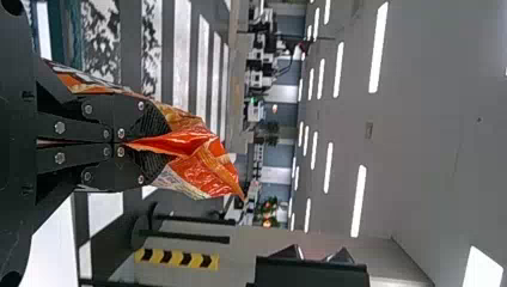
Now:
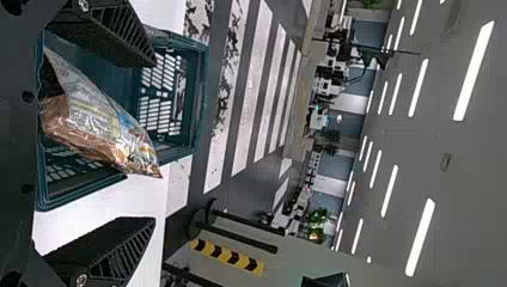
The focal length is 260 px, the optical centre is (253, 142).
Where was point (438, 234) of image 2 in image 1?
[372, 195]
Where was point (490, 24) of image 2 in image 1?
[385, 5]
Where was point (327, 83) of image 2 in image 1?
[258, 75]
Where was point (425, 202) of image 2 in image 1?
[358, 170]
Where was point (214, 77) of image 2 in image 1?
[133, 69]
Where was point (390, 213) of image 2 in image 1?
[331, 187]
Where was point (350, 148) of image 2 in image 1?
[290, 136]
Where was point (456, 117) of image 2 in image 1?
[371, 90]
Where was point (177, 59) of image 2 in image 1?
out of view
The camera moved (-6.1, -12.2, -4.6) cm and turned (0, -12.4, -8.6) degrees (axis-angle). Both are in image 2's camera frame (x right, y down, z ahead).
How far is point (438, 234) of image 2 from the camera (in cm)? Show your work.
Same point in image 1: (372, 195)
Lens distortion: small
Without the rotation = (372, 195) rotated by (0, 12.4, 8.6) degrees = (437, 226)
Parallax in y = 226 - 234 = -8 px, too small to triangulate
Depth by eye ≈ 329.4 cm
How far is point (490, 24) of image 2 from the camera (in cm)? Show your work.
Same point in image 1: (385, 5)
Lens distortion: small
Without the rotation = (385, 5) rotated by (0, 12.4, 8.6) degrees = (490, 12)
Parallax in y = 12 - 24 = -12 px
Pixels from centre = 12 - 142 = -130 px
Depth = (focal length × move down - pixels from centre × move ahead) / parallax = (260 × (-12.2) - (-130) × (-4.6)) / (-12) = (-3172 - 598) / (-12) = -3770 / (-12) = 314.2 cm
